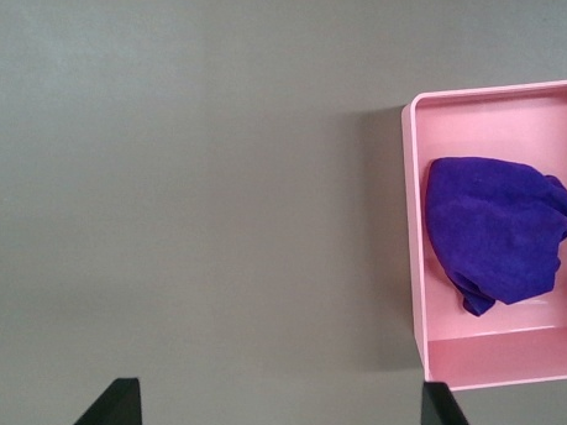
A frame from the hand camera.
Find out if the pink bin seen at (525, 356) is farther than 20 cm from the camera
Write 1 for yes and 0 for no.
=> 1
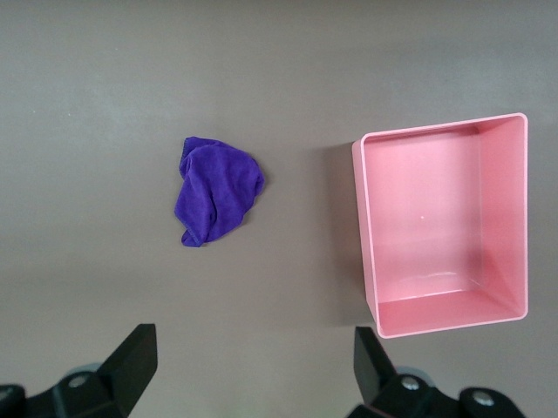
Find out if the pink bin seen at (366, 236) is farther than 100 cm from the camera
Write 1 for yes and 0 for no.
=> 0
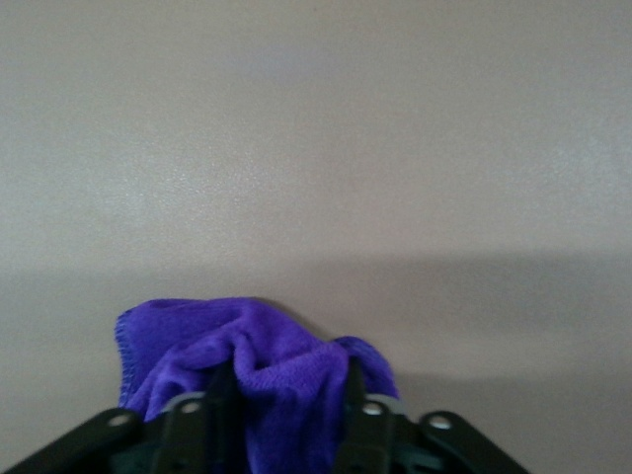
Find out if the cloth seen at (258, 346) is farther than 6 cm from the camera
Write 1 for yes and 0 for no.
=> 1
